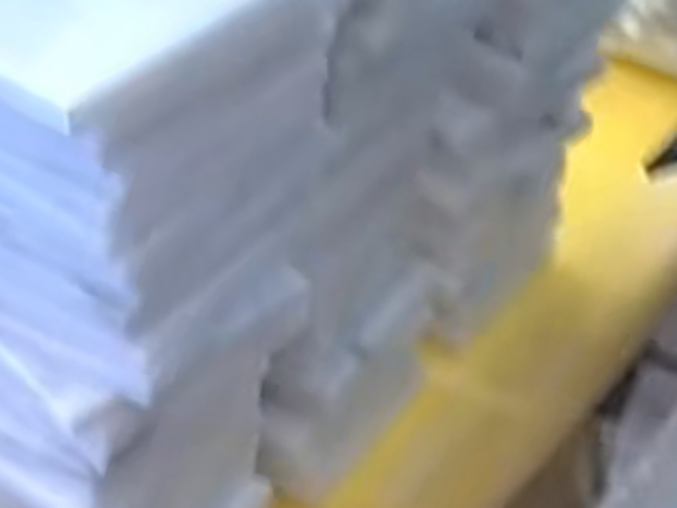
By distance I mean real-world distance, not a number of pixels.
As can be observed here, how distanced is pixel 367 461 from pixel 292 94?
0.281 meters

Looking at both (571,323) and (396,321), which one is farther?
(571,323)

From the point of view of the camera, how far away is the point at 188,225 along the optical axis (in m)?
0.410

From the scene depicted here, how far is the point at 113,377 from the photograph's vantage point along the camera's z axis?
41.9 centimetres

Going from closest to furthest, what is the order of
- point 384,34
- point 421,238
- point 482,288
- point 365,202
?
point 384,34 → point 365,202 → point 421,238 → point 482,288

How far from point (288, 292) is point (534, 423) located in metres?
0.250

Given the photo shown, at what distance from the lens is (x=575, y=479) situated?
0.879 meters

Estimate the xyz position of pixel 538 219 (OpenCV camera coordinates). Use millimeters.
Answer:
(106, -18, 737)

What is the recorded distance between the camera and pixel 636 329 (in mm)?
731

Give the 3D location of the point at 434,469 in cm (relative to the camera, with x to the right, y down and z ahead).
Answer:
(4.6, 10.4, 66.5)

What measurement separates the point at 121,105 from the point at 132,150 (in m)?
0.018

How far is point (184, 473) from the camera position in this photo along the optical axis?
19.95 inches

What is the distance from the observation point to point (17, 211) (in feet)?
1.355

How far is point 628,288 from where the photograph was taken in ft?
2.439

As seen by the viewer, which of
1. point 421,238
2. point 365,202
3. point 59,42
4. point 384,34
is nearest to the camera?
point 59,42

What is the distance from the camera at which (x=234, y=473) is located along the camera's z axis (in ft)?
1.840

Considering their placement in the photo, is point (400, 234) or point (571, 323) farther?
point (571, 323)

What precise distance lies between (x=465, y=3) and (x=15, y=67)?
22.8cm

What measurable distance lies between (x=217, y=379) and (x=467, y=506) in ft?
0.714

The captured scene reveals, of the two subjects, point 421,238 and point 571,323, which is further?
point 571,323

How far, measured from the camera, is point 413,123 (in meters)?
0.571

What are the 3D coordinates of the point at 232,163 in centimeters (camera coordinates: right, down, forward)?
(-3.3, -2.8, 41.7)

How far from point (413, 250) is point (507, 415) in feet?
0.349
